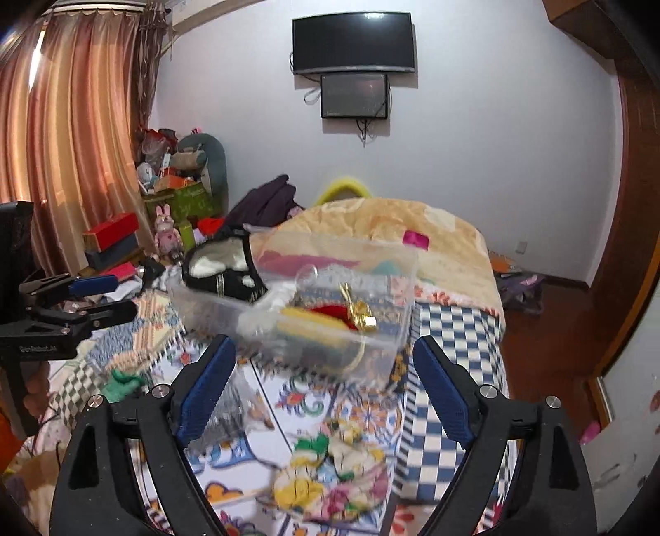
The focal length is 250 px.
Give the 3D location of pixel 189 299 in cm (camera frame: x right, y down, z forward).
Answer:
(-14.3, 2.7, 24.9)

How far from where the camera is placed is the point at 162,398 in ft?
0.207

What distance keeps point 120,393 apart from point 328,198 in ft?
5.241

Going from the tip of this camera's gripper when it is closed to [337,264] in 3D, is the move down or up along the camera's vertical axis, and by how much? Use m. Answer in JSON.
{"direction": "up", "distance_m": 0.049}

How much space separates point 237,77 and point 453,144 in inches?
59.90

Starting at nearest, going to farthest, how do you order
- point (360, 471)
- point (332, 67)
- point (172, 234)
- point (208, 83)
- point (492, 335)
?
point (360, 471)
point (492, 335)
point (172, 234)
point (332, 67)
point (208, 83)

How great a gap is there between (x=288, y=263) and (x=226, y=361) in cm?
28.4

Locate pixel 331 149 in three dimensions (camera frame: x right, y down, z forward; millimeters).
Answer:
(59, -788, 1484)

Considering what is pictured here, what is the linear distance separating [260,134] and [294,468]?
1817 mm

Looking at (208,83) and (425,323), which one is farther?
(208,83)

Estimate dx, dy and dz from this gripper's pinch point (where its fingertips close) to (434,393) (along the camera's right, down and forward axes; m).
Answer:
(0.042, 0.009, -0.046)

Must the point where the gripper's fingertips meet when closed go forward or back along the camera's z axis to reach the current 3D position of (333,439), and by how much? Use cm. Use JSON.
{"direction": "forward", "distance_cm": 3.5}

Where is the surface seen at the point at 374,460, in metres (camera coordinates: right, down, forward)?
(0.039, 0.137, 0.148)

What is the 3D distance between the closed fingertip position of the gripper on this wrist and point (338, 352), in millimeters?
82

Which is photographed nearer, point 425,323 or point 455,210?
point 425,323

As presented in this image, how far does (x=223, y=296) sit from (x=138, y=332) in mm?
185

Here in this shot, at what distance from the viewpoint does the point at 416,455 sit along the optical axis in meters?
0.160

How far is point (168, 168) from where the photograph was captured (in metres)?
1.484

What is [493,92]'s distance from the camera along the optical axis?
975 mm

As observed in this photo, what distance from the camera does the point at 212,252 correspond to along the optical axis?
295 millimetres

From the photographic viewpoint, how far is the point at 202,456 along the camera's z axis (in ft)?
0.525

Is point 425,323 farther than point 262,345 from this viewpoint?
Yes

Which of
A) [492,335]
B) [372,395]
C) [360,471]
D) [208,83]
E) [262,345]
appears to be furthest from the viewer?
[208,83]

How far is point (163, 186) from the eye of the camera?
1.380 m

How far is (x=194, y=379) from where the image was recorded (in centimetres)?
7.4

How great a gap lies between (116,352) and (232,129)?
1773mm

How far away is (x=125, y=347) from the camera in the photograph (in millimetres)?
266
